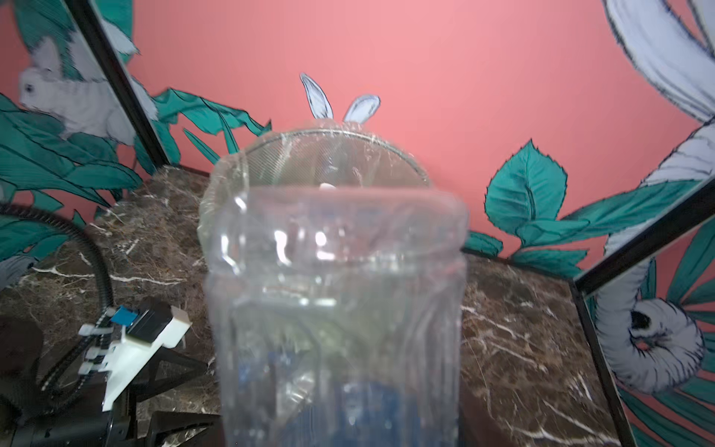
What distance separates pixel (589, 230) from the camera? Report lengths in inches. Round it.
21 inches.
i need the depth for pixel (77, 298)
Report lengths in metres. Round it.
0.46 metres.
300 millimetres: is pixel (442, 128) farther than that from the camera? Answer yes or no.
Yes.
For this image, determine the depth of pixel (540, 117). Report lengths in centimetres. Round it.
44 centimetres.
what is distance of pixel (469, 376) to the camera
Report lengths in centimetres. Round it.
45 centimetres.
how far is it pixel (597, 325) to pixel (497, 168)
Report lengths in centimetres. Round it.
43 centimetres.
